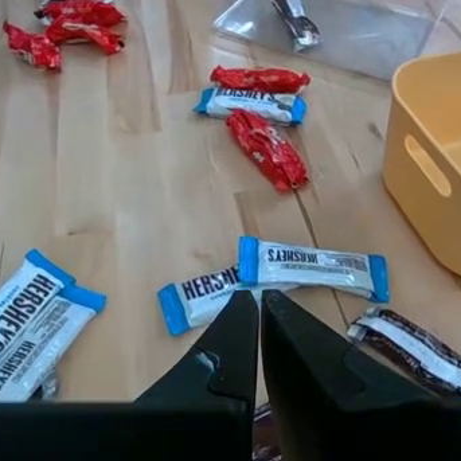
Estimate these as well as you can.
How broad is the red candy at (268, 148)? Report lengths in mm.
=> 28
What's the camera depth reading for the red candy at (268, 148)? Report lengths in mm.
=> 328
